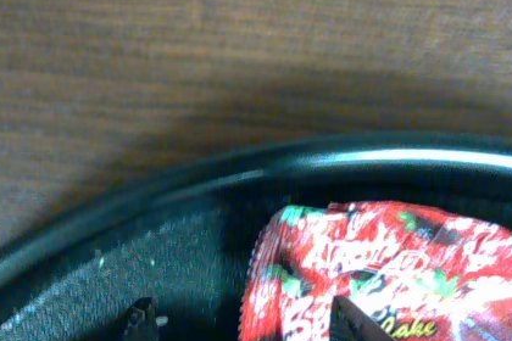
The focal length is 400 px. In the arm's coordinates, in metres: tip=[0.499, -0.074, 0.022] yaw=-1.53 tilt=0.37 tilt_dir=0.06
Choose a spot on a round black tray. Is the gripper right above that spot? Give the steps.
Round black tray: at (50, 286)
Going straight down, the gripper lands at: (242, 298)
Gap right in the image ≈ -0.056 m
Gap up in the image ≈ -0.001 m
Image right, in the arm's axes = (cos(yaw), sin(yaw)) = (cos(-1.53), sin(-1.53)) = (0.041, -0.999)
Image up, in the arm's axes = (-sin(yaw), cos(yaw)) = (0.999, 0.041)
Move = gap right · image right + gap up · image up = -0.056 · (0.041, -0.999) + (-0.001) · (0.999, 0.041) = (-0.003, 0.056) m
New position = tip + move = (0.499, -0.074) + (-0.003, 0.056) = (0.496, -0.018) m
Length of the move = √((-0.003)² + 0.056²) = 0.056 m
Lined up (within 0.02 m)? 0.056 ≥ 0.02, so no
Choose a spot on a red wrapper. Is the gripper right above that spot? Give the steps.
Red wrapper: at (440, 298)
Going straight down, the gripper lands at: (242, 298)
Gap right in the image ≈ 0.054 m
Gap up in the image ≈ 0.001 m
Image right, in the arm's axes = (cos(yaw), sin(yaw)) = (cos(-1.53), sin(-1.53)) = (0.041, -0.999)
Image up, in the arm's axes = (-sin(yaw), cos(yaw)) = (0.999, 0.041)
Move = gap right · image right + gap up · image up = 0.054 · (0.041, -0.999) + 0.001 · (0.999, 0.041) = (0.003, -0.054) m
New position = tip + move = (0.499, -0.074) + (0.003, -0.054) = (0.502, -0.128) m
Length of the move = √(0.003² + (-0.054)²) = 0.054 m
Lined up (within 0.02 m)? 0.054 ≥ 0.02, so no
